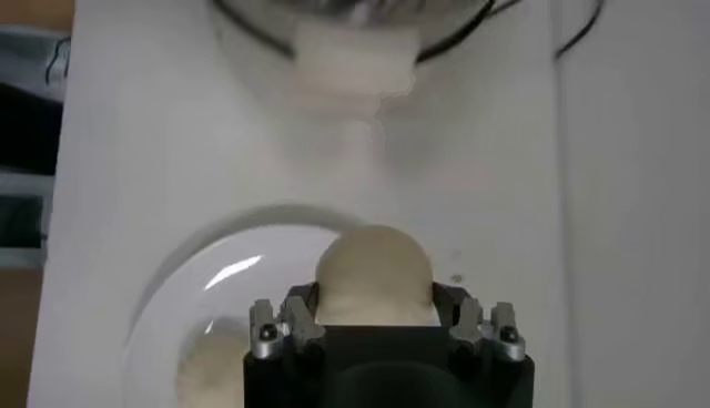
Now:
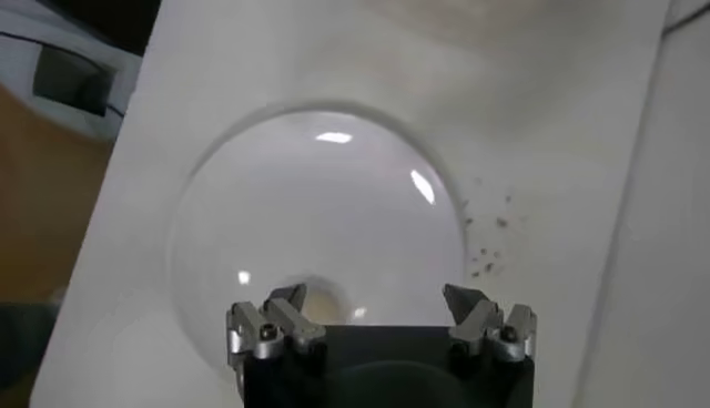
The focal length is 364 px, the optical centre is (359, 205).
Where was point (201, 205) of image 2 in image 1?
[136, 375]
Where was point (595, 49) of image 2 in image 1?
[466, 128]
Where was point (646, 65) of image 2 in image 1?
[512, 131]
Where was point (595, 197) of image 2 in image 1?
[501, 256]
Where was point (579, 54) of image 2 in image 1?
[455, 136]
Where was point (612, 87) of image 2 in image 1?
[490, 156]
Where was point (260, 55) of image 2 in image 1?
[165, 214]
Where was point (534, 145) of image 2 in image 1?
[436, 226]
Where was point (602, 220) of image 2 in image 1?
[513, 274]
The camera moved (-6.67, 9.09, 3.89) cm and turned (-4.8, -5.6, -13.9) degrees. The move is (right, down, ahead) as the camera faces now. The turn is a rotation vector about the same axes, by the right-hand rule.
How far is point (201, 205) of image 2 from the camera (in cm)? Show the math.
Same point in image 1: (136, 375)
Lens distortion: small
Without the rotation = (136, 375) rotated by (4.8, 5.6, 13.9) degrees = (160, 282)
Disparity in y = 282 - 205 = 77 px
Pixels from centre = 282 - 205 = 77 px
Depth = (focal length · move down - pixels from centre · move ahead) / disparity = (364 · 9.09 - 77 · 3.89) / 77 = (3308.76 - 299.53) / 77 = 3009.23 / 77 = 39.1 cm
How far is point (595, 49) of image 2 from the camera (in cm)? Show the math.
Same point in image 1: (466, 128)
Lens distortion: small
Without the rotation = (466, 128) rotated by (4.8, 5.6, 13.9) degrees = (528, 127)
Disparity in y = 127 - 49 = 78 px
Pixels from centre = 127 - 205 = -78 px
Depth = (focal length · move down - pixels from centre · move ahead) / disparity = (364 · 9.09 - (-78) · 3.89) / 78 = (3308.76 - (-303.42)) / 78 = 3612.18 / 78 = 46.3 cm
